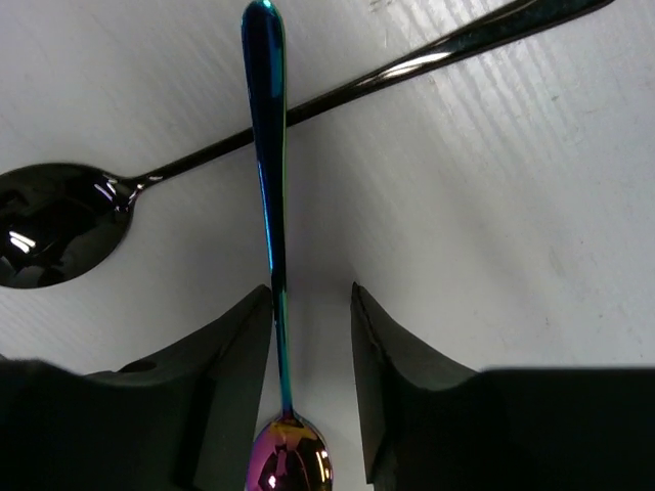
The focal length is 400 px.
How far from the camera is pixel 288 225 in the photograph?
141mm

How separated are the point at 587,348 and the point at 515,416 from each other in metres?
0.15

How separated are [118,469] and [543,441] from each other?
45 mm

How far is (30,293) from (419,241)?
6.08 inches

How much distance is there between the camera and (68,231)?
0.13 meters

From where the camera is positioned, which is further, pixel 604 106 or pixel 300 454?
pixel 300 454

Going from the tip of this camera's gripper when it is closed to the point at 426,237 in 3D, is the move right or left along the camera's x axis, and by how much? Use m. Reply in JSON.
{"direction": "right", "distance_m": 0.041}

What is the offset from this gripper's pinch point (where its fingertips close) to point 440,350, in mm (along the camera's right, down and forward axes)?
(52, 23, 11)

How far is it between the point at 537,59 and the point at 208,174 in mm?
107

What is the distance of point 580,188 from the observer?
0.426 ft

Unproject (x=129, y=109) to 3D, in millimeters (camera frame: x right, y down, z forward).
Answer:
(-63, -45, 127)

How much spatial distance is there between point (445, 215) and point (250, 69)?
0.08 meters

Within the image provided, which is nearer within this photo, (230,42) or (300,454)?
(230,42)

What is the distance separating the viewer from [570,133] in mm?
122

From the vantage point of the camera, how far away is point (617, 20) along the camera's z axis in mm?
109

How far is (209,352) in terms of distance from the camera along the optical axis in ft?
0.28

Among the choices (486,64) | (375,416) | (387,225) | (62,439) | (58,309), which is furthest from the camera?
(58,309)

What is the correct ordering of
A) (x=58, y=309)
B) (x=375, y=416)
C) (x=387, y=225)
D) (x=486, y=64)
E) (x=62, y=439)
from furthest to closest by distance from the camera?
(x=58, y=309), (x=387, y=225), (x=486, y=64), (x=375, y=416), (x=62, y=439)

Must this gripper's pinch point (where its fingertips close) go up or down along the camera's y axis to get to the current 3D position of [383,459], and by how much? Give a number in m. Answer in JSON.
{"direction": "down", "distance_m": 0.019}

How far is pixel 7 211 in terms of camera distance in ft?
0.40

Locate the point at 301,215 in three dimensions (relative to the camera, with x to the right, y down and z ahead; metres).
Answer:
(-0.009, -0.013, 0.139)

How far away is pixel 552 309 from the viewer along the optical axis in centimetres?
15.0

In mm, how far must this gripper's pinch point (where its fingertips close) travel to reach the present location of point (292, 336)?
22

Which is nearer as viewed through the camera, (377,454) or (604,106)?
(377,454)

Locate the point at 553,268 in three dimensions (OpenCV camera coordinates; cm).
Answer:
(8.1, 0.6, 14.3)

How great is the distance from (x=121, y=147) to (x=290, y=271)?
0.07 m

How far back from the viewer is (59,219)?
0.12 meters
